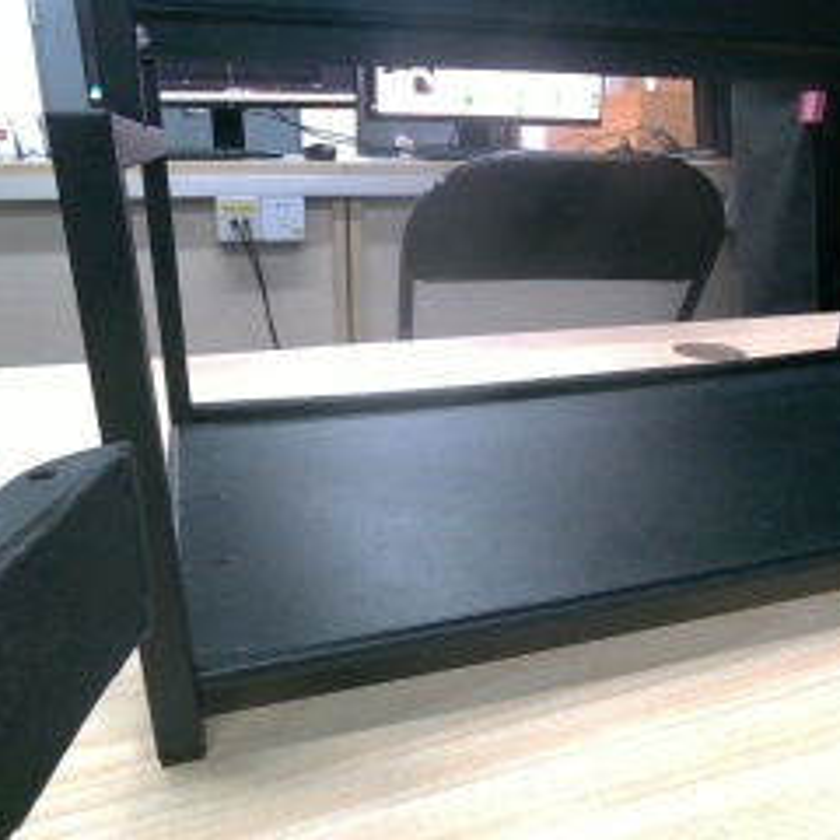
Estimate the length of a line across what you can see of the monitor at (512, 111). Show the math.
Physical size ≈ 58.7 cm
Edge pixels: (364, 105), (598, 116)
Size in pixels = √((598 - 364)² + (116 - 105)²) = 234 px
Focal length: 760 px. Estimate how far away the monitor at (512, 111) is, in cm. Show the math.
Distance = focal length × physical size / size in pixels = 760 × 58.7 / 234 = 190.6 cm
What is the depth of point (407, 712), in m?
0.209
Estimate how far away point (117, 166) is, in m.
0.140
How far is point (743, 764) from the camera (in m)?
0.191
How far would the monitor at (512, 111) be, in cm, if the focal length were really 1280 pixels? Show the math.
Distance = focal length × physical size / size in pixels = 1280 × 58.7 / 234 = 321.1 cm
